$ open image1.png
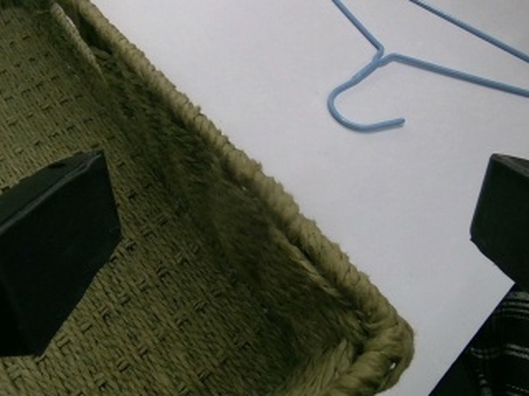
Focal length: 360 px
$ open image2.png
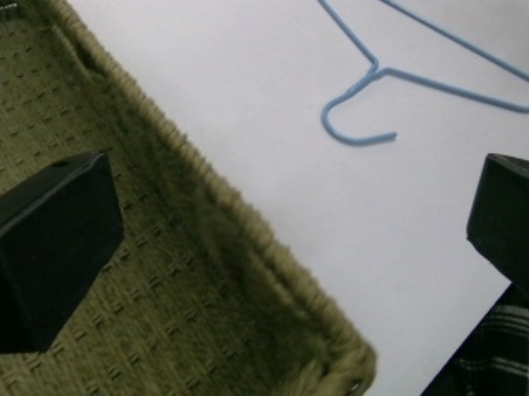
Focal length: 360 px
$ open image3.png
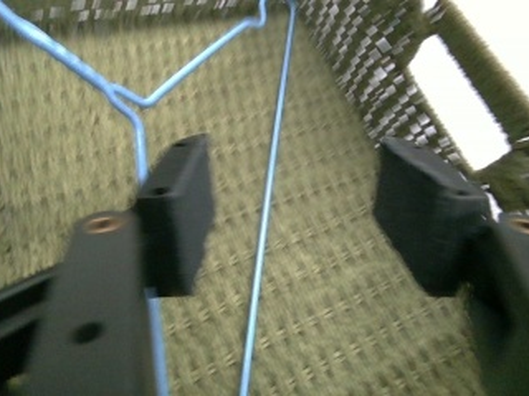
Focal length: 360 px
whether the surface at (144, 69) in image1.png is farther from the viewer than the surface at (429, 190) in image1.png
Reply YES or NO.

NO

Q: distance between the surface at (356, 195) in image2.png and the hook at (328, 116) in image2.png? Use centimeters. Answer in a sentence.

I'd say 7.5 cm.

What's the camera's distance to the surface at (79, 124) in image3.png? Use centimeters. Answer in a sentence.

I'd estimate 23.6 cm.

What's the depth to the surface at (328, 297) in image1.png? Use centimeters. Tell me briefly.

Approximately 8.5 cm.

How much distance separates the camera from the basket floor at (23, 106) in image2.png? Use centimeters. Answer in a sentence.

It's 26.2 cm away.

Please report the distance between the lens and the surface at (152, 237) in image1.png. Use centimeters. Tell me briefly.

Close to 20.7 cm.

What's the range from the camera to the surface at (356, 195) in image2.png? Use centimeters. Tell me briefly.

Roughly 24.9 cm.

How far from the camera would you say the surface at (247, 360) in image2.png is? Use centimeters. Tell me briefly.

Roughly 18.5 cm from the viewpoint.

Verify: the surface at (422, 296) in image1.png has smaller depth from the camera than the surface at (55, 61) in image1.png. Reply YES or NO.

YES

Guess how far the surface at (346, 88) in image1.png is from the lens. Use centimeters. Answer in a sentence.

It's about 28.9 cm away.

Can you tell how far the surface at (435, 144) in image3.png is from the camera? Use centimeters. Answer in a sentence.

I'd say 22.4 cm.

